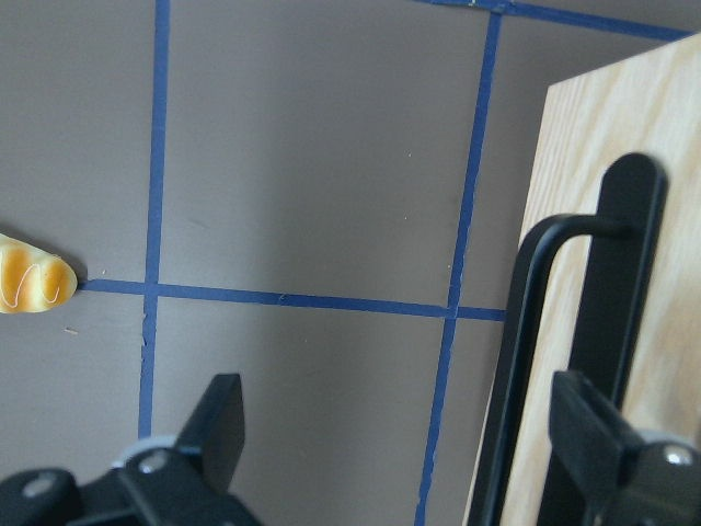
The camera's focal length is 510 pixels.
> How far is the surface at [432, 164] from where the picture was taken?
Around 15.6 in
> Which is further off, the surface at [61, 373] or the surface at [111, 505]?
The surface at [61, 373]
> Based on this photo, what's the distance between the surface at [536, 482] and the surface at [111, 505]?
Around 7.3 in
> Please tell me the depth of the surface at [586, 37] as seen from the camera.
Around 15.3 in
